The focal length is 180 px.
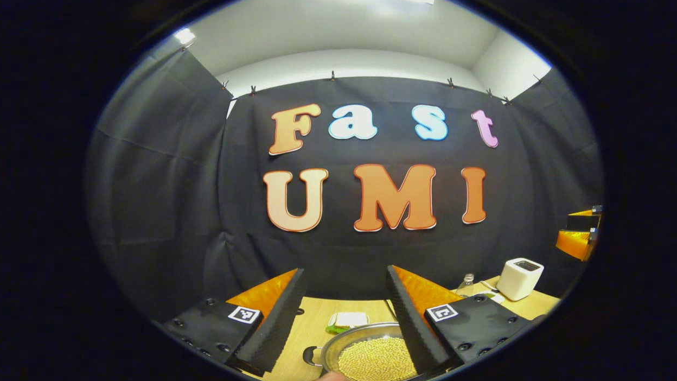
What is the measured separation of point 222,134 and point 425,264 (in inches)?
51.53

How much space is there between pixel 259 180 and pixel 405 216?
2.233 ft

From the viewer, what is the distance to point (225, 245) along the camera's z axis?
2.249 feet

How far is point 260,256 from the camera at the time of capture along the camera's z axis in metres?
0.742

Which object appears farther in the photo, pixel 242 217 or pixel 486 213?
pixel 242 217

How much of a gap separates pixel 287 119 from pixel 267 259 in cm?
79.0

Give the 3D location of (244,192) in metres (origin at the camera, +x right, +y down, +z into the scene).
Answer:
(-0.459, 0.013, 0.759)

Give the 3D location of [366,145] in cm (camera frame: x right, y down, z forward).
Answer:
(12.1, -22.0, 71.1)

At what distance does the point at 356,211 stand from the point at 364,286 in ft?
1.308

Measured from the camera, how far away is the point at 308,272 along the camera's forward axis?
710mm

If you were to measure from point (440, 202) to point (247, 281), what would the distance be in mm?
1013

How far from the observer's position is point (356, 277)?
68.0 cm

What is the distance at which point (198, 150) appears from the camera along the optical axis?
643 mm

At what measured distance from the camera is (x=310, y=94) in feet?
2.664

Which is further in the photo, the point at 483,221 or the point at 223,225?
the point at 223,225

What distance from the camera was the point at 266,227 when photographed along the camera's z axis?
2.385 ft

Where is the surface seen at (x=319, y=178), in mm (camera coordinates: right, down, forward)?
(-76, -54, 700)

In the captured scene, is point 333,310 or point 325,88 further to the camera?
point 325,88

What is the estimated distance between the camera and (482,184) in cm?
58.8

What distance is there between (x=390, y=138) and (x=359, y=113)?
0.207m

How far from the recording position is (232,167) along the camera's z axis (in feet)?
2.484
